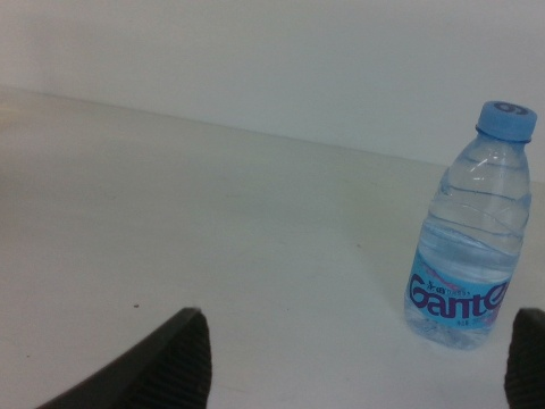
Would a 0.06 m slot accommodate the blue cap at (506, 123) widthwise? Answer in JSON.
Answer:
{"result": true}
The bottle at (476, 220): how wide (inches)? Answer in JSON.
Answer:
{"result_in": 2.4}
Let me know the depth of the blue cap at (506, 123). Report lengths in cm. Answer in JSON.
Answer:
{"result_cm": 29.0}
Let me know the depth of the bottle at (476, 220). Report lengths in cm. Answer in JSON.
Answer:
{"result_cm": 31.3}
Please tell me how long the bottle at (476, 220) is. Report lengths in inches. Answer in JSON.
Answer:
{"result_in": 6.4}
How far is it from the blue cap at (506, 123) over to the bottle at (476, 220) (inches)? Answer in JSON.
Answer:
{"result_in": 2.4}
